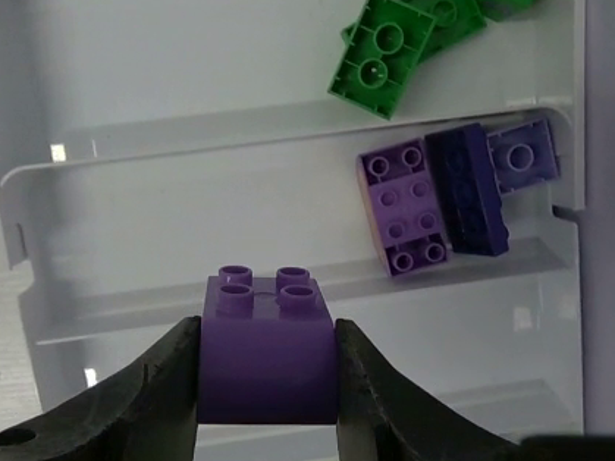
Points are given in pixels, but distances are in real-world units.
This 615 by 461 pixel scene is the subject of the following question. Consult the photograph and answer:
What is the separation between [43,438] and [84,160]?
9.00 inches

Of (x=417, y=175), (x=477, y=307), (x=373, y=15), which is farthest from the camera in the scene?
(x=477, y=307)

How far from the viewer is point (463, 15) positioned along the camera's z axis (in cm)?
28.4

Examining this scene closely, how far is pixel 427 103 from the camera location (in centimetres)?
29.7

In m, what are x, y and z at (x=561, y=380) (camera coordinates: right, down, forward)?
(0.136, 0.081, 0.307)

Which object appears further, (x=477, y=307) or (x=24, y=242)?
(x=477, y=307)

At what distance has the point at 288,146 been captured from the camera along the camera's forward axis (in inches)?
11.50

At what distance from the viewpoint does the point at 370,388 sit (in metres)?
0.096

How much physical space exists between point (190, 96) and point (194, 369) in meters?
0.189

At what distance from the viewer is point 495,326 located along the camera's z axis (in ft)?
1.038

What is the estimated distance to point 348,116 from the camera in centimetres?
29.4

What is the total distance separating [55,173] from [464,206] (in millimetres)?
203

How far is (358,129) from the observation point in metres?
0.295

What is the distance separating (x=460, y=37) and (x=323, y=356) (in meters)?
0.205

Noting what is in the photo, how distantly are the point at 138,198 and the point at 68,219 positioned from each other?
3.7cm

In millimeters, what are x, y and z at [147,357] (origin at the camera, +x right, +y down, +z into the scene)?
(-32, 25, 111)

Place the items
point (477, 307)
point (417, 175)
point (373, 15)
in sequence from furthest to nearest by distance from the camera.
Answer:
point (477, 307) > point (417, 175) > point (373, 15)

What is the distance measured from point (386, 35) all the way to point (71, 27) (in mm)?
149

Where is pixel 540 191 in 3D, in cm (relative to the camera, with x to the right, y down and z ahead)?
(12.0, -2.0, 30.0)

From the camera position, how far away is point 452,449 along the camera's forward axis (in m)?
0.069

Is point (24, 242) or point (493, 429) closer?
point (24, 242)

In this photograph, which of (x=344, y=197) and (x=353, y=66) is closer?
(x=353, y=66)

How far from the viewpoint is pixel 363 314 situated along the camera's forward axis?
0.307 metres
